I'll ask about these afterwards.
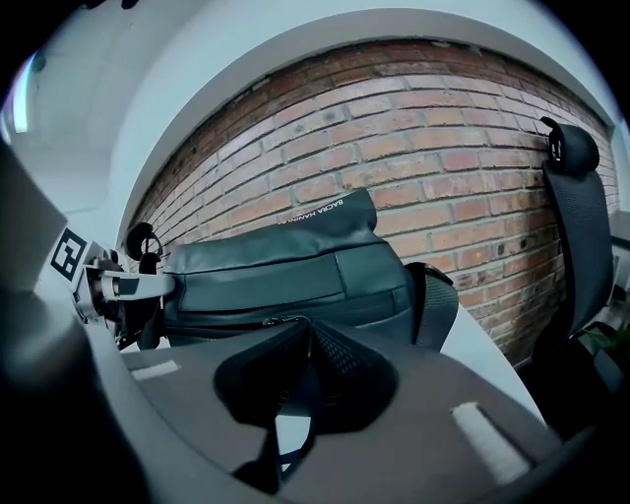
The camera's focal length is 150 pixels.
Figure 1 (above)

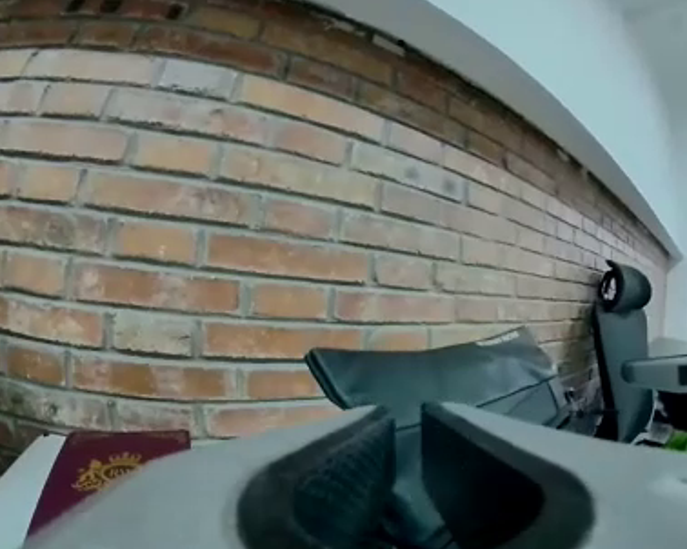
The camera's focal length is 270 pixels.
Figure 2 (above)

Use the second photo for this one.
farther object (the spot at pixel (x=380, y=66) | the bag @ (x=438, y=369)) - The spot at pixel (x=380, y=66)
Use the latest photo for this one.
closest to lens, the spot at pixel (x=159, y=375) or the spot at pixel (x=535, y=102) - The spot at pixel (x=159, y=375)
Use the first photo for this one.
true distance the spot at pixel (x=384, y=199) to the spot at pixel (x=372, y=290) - 0.273 meters
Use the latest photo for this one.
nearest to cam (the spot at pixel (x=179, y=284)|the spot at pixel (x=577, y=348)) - The spot at pixel (x=179, y=284)
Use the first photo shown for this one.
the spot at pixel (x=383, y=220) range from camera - 0.319 meters
